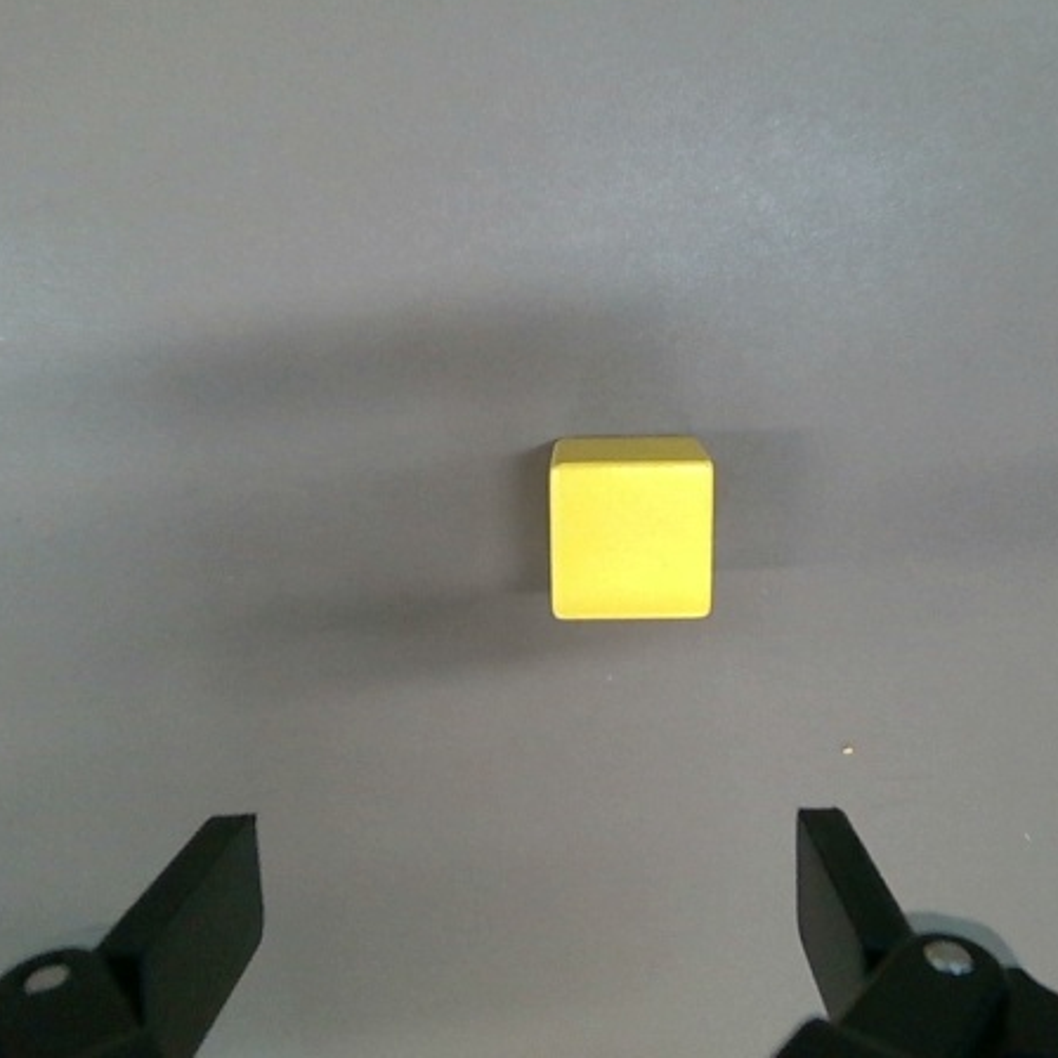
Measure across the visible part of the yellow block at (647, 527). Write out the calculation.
True span ≈ 5.0 cm
Opposite edges: (549, 527), (714, 527)
Apparent span = 714 − 549 = 165 px
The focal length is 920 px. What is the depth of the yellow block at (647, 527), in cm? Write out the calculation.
Distance from the camera = focal length × true span ÷ apparent span = 920 × 5.0 ÷ 165 = 27.9 cm
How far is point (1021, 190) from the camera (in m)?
0.301
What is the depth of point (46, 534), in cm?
32.7
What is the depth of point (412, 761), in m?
0.347
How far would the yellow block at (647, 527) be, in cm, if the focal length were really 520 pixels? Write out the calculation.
Distance from the camera = focal length × true span ÷ apparent span = 520 × 5.0 ÷ 165 = 15.8 cm
